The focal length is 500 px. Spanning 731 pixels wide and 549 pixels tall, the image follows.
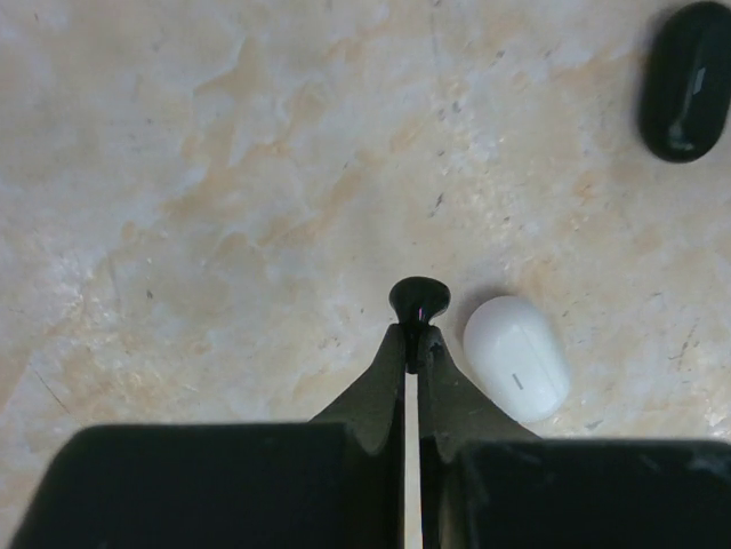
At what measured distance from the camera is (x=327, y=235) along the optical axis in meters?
0.206

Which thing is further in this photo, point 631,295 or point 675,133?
point 631,295

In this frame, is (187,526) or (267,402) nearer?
(187,526)

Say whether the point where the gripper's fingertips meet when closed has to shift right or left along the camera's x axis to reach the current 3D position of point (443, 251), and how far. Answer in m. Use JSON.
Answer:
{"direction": "right", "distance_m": 0.020}

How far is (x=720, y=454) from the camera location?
3.1cm

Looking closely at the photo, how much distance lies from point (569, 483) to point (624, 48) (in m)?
0.233

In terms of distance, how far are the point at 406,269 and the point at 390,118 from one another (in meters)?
0.064

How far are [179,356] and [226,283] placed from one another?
0.036m

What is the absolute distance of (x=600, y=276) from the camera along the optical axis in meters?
0.237

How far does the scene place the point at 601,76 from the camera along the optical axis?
0.683 ft

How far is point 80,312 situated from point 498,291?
6.82 inches

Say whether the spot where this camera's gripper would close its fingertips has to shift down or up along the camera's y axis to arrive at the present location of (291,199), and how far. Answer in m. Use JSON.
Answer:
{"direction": "up", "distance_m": 0.049}

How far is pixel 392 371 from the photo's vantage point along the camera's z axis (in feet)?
0.348

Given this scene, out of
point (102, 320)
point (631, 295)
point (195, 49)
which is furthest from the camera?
point (631, 295)

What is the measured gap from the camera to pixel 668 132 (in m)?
0.200

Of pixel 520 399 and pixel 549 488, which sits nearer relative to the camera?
pixel 549 488

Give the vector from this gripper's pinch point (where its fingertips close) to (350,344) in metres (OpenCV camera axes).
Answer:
(-0.022, 0.012, 0.074)

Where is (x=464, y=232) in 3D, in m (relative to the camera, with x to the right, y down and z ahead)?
(0.044, -0.019, 0.217)

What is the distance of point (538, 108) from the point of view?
0.207m

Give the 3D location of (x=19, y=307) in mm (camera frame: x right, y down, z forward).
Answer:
(-126, 12, 193)

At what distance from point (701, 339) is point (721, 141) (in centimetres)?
10.9

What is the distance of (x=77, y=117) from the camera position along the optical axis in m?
0.180

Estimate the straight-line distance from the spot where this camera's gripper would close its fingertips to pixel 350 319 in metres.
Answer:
0.074

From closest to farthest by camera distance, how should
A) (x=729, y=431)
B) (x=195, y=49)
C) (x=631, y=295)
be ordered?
1. (x=195, y=49)
2. (x=631, y=295)
3. (x=729, y=431)

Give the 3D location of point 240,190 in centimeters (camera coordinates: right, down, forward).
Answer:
(-4.8, -3.2, 19.6)

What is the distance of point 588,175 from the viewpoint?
0.220 m

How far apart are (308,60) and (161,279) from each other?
0.101 metres
